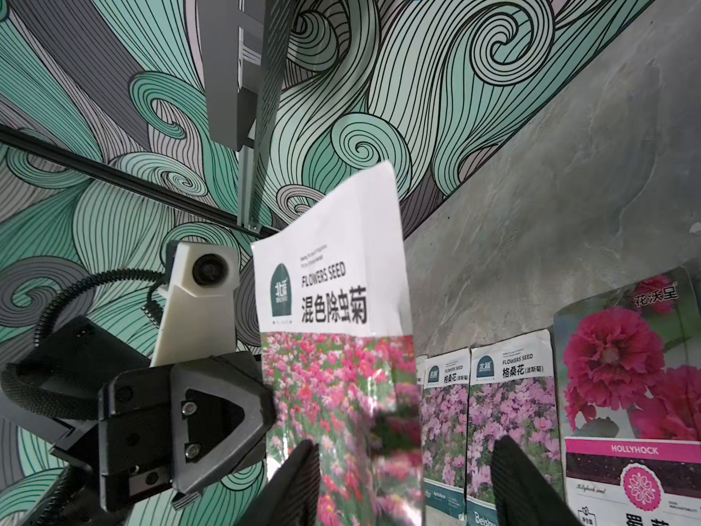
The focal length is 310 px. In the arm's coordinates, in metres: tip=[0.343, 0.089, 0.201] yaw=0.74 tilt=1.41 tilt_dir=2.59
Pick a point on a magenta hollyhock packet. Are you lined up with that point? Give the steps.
Magenta hollyhock packet: at (660, 494)
Where the gripper would land if lowered straight down: (399, 454)
Gap right in the image ≈ -0.023 m (measured in the arm's xy plane; from this camera angle, the point appears right of the landing spot)
Gap up in the image ≈ 0.018 m (measured in the arm's xy plane; from this camera angle, the point appears below the landing spot)
Image right, in the arm's axes = (cos(yaw), sin(yaw)) = (cos(0.74), sin(0.74)) = (0.738, 0.674)
Image up, in the arm's axes = (-sin(yaw), cos(yaw)) = (-0.674, 0.738)
Move = gap right × image right + gap up × image up = -0.023 × (0.738, 0.674) + 0.018 × (-0.674, 0.738) = (-0.029, -0.002) m
New position = tip + move = (0.343, 0.089) + (-0.029, -0.002) = (0.314, 0.087) m
Length of the move = √((-0.029)² + (-0.002)²) = 0.029 m
Lined up (within 0.02 m)? 0.029 ≥ 0.02, so no
